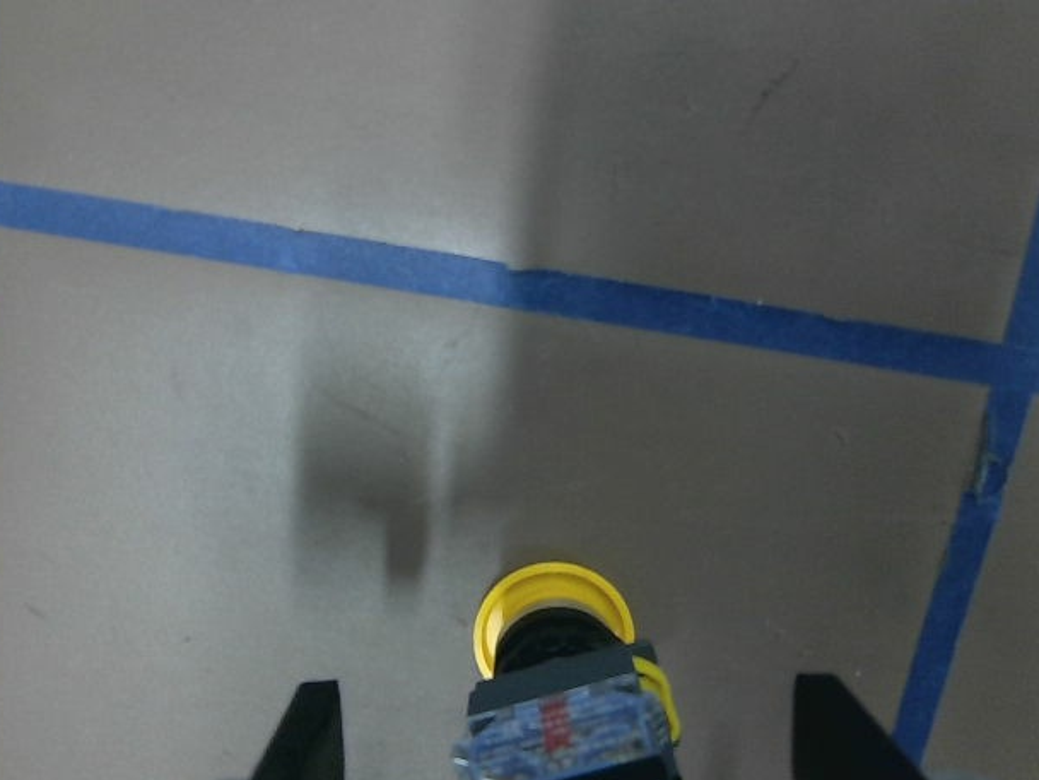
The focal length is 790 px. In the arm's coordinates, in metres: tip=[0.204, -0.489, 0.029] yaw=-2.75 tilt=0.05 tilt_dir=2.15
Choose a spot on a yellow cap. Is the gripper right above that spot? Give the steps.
Yellow cap: at (532, 589)
Going straight down, the gripper lands at: (561, 698)
Offset right in the picture: about -0.003 m
Offset up in the picture: about 0.010 m
Picture right, in the arm's axes = (cos(yaw), sin(yaw)) = (cos(-2.75), sin(-2.75)) = (-0.924, -0.382)
Picture up, in the arm's axes = (-sin(yaw), cos(yaw)) = (0.382, -0.924)
Move = offset right * picture right + offset up * picture up = -0.003 * (-0.924, -0.382) + 0.010 * (0.382, -0.924) = (0.007, -0.008) m
Target = tip + move = (0.204, -0.489) + (0.007, -0.008) = (0.211, -0.497) m
Distance to move = sqrt(0.007^2 + (-0.008)^2) = 0.011 m
Lined up (within 0.02 m)? 0.011 < 0.02, so yes
